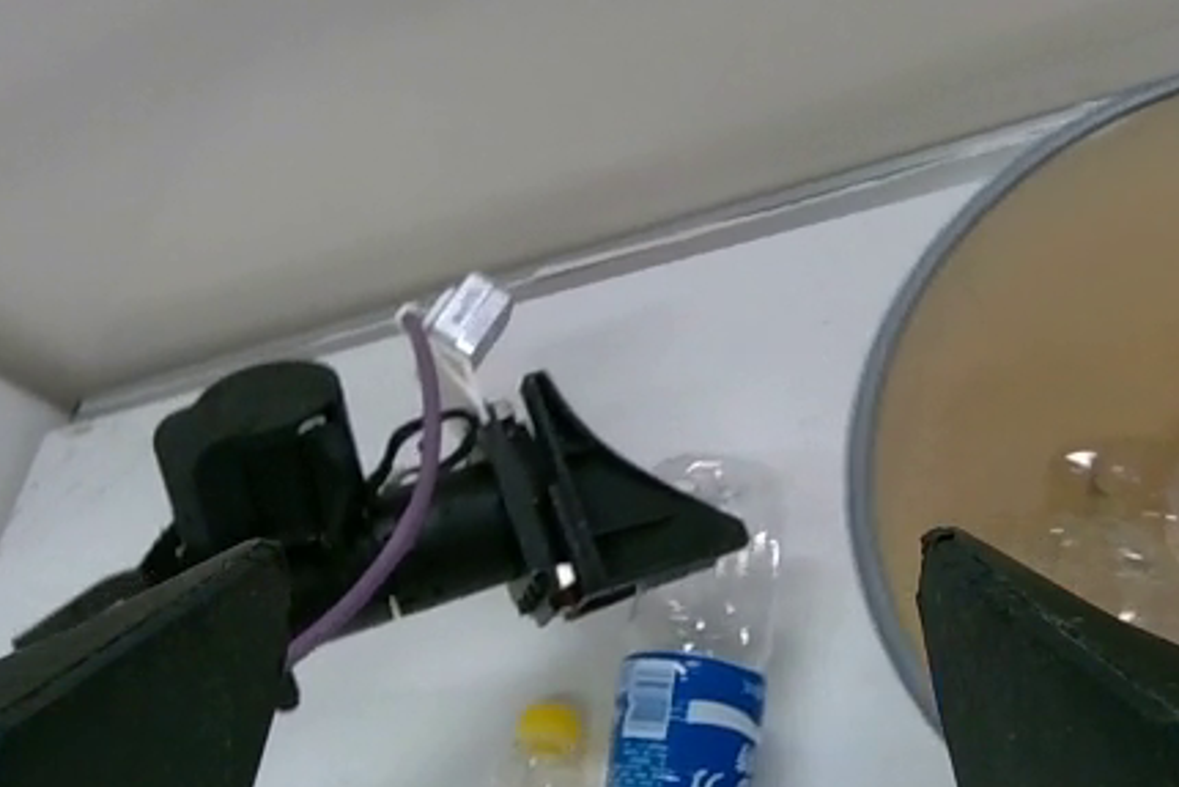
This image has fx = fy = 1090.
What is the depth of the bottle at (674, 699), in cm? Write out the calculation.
Real size ~ 6.9 cm
Opposite edges: (617, 692), (764, 711)
Size in the image = sqrt((764 - 617)**2 + (711 - 692)**2) = 148 px
Distance = focal length * real size / size in the image = 1090 * 6.9 / 148 = 50.8 cm
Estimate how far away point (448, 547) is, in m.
0.457
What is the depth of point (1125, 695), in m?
0.088
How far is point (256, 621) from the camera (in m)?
0.136
